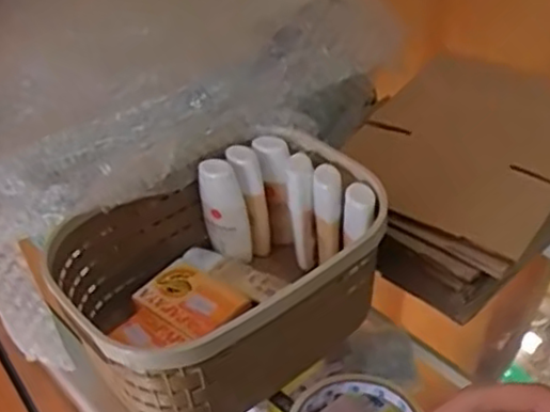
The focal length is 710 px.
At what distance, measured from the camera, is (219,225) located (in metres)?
0.538

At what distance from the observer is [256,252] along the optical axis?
56.3cm

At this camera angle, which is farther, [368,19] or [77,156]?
[368,19]

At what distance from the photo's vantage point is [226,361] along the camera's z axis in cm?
41.7

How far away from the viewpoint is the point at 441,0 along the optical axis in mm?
835

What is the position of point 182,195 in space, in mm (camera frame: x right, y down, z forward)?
(-70, -7, 534)

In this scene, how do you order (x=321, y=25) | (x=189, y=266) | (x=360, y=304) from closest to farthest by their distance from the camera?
(x=360, y=304)
(x=189, y=266)
(x=321, y=25)

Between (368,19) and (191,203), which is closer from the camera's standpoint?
(191,203)

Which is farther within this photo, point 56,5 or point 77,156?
point 56,5

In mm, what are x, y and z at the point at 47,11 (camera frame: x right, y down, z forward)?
(-192, -163, 614)

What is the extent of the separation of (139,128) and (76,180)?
0.201 ft

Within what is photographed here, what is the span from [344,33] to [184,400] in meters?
0.344

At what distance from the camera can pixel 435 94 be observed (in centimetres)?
64.7

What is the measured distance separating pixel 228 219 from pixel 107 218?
0.089m

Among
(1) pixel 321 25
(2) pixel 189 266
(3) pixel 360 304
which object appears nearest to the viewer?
(3) pixel 360 304

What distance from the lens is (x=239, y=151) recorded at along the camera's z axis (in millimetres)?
526

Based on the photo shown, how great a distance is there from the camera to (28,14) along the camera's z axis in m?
0.604

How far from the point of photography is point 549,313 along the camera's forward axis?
169.4 centimetres

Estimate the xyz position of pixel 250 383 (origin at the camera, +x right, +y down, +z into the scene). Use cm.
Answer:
(-1.6, 11.3, 44.4)

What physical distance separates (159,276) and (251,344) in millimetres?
132

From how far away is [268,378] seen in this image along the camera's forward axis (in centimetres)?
45.5

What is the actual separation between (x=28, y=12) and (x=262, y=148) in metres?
0.238

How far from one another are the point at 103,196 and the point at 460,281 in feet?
0.819
